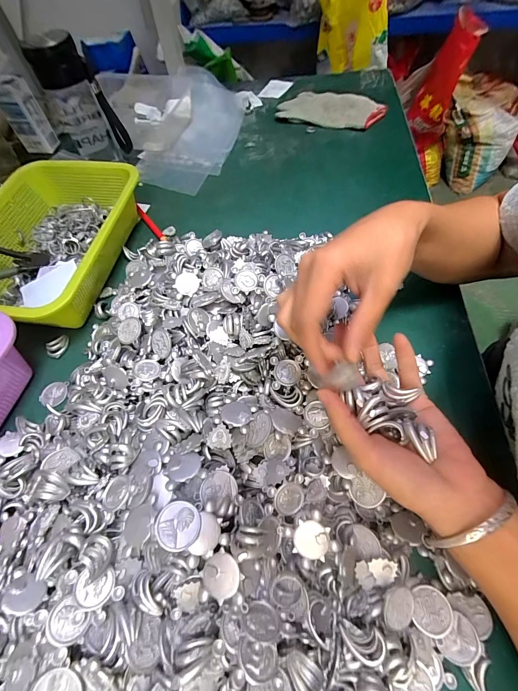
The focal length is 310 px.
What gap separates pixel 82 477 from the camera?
24.2 centimetres

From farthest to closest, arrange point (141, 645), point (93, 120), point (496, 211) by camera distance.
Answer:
point (93, 120) > point (496, 211) > point (141, 645)

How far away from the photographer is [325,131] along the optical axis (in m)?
0.570

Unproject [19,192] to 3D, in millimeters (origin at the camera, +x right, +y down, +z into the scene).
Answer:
(-364, -232, 466)

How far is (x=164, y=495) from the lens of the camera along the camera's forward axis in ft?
0.754

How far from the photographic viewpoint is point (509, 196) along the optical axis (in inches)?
11.50

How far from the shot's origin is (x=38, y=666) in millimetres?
188

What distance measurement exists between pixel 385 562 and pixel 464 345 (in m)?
0.236

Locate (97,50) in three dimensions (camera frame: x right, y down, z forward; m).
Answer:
(-0.942, -1.726, 1.795)

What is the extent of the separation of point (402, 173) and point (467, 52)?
1204 millimetres

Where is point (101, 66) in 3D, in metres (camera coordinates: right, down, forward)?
(-0.942, -1.671, 1.839)

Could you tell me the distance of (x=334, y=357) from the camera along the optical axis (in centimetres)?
22.3

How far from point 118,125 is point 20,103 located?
22.1 cm

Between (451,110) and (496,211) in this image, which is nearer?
(496,211)

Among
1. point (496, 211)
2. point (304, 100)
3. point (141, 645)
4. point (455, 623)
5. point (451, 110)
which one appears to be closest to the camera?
point (141, 645)

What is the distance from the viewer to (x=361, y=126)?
56.2 centimetres

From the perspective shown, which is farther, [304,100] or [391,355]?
[304,100]

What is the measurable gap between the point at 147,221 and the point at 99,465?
38.2 cm

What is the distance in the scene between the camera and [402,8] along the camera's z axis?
127.3cm

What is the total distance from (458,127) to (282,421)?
6.010 ft

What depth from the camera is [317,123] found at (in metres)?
0.580

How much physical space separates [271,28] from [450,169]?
3.709 ft
